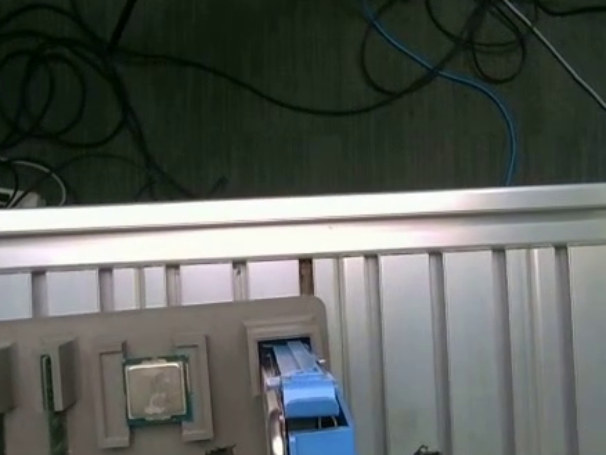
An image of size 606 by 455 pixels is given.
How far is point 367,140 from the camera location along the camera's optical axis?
1177mm

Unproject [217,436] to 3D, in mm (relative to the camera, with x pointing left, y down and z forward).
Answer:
(49, 120, 306)

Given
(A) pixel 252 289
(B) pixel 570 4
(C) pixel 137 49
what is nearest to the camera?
(A) pixel 252 289

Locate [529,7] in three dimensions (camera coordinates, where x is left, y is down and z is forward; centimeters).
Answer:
(-49.0, -47.6, 123.4)

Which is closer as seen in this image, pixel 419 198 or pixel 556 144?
pixel 419 198

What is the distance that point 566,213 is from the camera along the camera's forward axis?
1.135ft

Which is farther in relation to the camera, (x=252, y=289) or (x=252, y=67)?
(x=252, y=67)

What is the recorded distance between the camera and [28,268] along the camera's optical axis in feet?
1.03

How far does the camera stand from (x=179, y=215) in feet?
1.06

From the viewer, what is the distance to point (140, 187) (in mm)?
1129

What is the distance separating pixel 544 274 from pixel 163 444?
25.0 cm

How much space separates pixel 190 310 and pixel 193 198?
2.780 ft

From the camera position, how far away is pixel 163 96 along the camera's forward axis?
114.4 cm

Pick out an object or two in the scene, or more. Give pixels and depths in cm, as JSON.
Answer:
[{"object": "table", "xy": [525, 335], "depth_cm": 33.7}, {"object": "chip", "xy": [157, 387], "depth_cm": 29.4}, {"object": "disk", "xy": [313, 441], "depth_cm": 16.5}, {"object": "grey tray", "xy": [111, 335], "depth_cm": 30.4}]

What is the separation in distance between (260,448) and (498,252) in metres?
0.18

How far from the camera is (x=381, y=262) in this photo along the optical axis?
332 millimetres

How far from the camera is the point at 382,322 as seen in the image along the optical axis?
12.97 inches

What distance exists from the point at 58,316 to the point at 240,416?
11.9 centimetres
